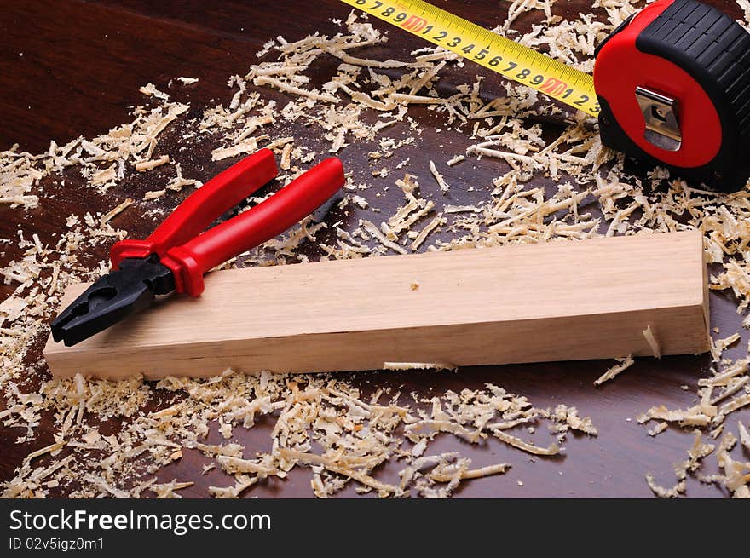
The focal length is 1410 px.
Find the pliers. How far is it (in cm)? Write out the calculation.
Position in the image: (192, 244)
Endpoints: (54, 330), (337, 159)
Size in the image = √((337 - 54)² + (330 - 159)²) = 331 px
Physical size ≈ 16.6 cm
Distance from the camera = focal length · physical size / size in the image = 1410 · 16.6 / 331 = 70.7 cm
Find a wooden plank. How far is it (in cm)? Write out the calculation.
Position in the image: (418, 318)
Endpoints: (49, 343), (704, 287)
Size in the image = √((704 - 49)² + (343 - 287)²) = 657 px
Physical size ≈ 31.2 cm
Distance from the camera = focal length · physical size / size in the image = 1410 · 31.2 / 657 = 67.0 cm
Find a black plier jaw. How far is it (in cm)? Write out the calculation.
Position in the image: (112, 299)
Endpoints: (52, 336), (164, 267)
Size in the image = √((164 - 52)² + (336 - 267)²) = 132 px
Physical size ≈ 6.3 cm
Distance from the camera = focal length · physical size / size in the image = 1410 · 6.3 / 132 = 67.3 cm
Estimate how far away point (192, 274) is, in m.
0.688
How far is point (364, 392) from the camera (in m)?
0.679
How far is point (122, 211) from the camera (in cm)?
78.3
